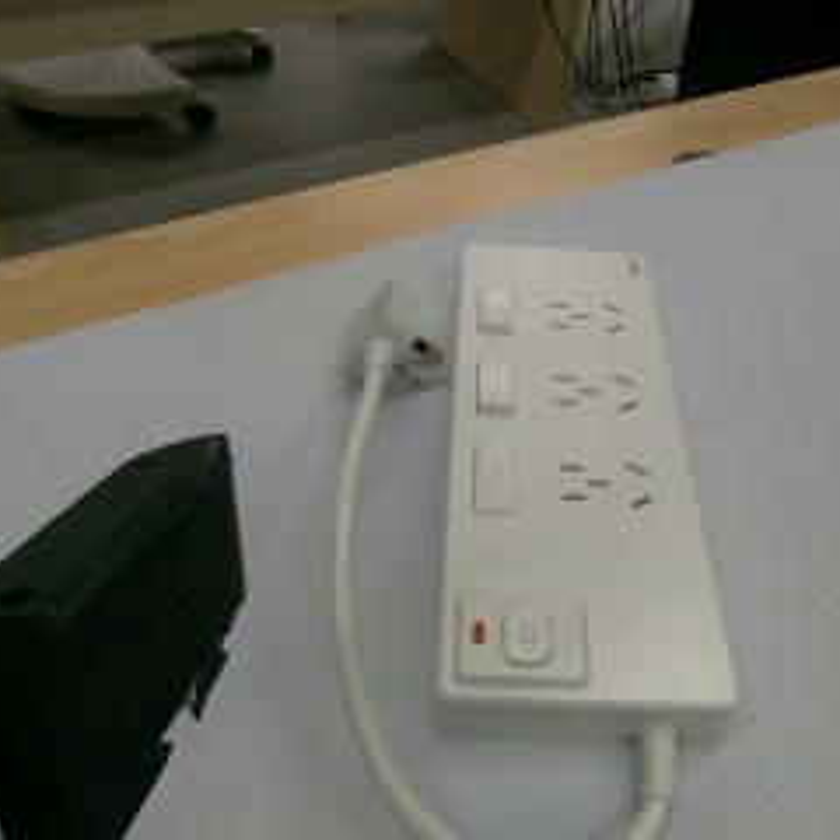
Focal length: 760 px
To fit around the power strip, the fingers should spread 8.4 centimetres.
